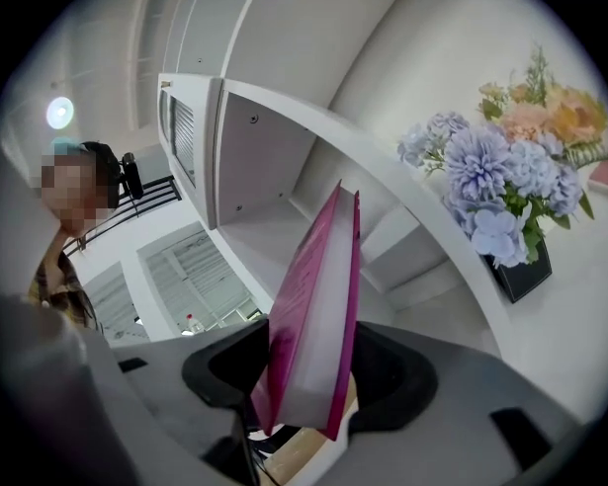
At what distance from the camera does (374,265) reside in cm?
36.6

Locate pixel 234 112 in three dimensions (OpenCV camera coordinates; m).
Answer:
(-0.091, -0.171, 0.148)

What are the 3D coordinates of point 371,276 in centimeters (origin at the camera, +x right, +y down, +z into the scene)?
(18.6, 9.2, 38.6)

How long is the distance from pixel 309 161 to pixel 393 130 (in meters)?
0.210

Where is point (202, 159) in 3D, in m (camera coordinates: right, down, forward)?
(-0.159, -0.130, 0.190)

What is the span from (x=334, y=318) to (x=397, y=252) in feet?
0.999

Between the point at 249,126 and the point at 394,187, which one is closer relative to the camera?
the point at 394,187

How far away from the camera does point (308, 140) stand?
295 millimetres

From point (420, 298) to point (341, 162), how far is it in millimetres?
387

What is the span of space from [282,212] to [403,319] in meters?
0.431

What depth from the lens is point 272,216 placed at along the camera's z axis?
37.7 cm

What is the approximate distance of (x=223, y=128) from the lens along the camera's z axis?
158 millimetres

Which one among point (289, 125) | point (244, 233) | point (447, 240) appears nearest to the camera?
point (447, 240)

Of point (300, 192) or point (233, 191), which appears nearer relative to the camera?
point (233, 191)

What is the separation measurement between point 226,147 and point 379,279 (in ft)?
1.446

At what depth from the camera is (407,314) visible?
1.042 ft

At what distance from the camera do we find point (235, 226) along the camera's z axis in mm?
318

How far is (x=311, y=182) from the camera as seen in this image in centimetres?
38.4

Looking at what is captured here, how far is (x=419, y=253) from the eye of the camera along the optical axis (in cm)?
27.5

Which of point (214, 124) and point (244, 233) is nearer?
point (214, 124)

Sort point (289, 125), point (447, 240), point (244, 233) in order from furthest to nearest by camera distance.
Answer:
point (244, 233) > point (289, 125) > point (447, 240)

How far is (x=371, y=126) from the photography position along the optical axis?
0.240 m

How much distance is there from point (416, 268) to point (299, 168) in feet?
1.228
